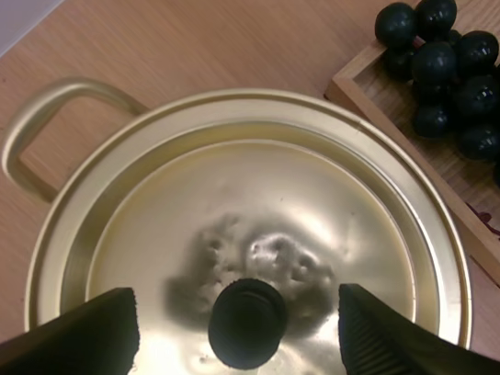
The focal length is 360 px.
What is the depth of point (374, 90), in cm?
20.7
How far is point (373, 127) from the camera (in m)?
0.14
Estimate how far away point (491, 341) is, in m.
0.21
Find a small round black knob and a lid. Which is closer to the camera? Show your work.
Small round black knob: pixel (246, 322), depth: about 11.2 cm
Lid: pixel (255, 199), depth: about 14.0 cm
Comparison: 11.2 < 14.0
Answer: small round black knob
